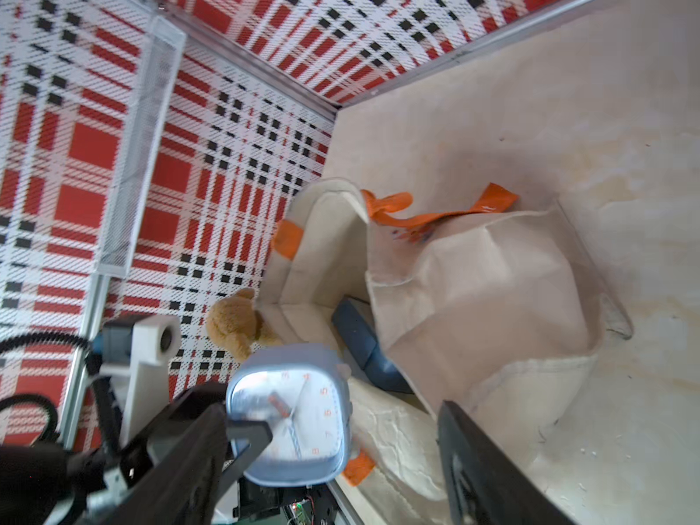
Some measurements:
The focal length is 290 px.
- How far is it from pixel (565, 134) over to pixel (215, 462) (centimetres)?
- I'd say 44.0 centimetres.
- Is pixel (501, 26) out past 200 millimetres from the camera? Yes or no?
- yes
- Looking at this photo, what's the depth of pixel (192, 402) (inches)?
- Close to 9.6 inches.
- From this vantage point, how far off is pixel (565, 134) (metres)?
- About 0.359 metres from the camera.
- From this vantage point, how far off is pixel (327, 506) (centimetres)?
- Depth: 51.2 centimetres.
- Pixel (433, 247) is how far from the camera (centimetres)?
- Its depth is about 27.1 centimetres.
